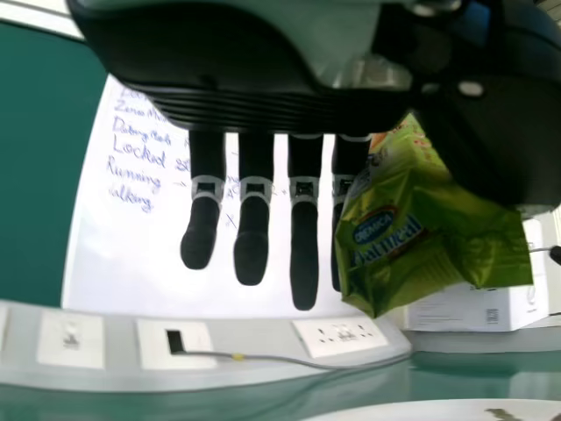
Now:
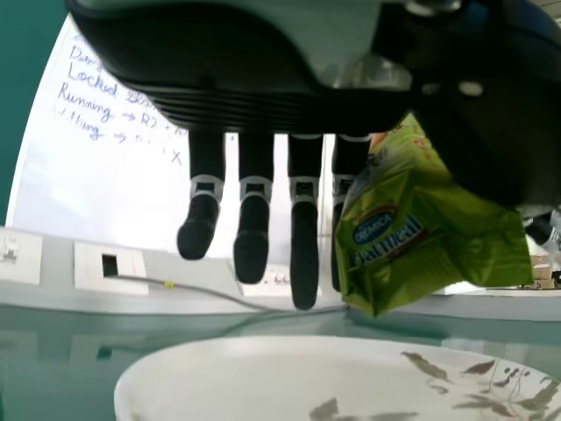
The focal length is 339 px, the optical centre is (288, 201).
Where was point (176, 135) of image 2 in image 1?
[229, 200]
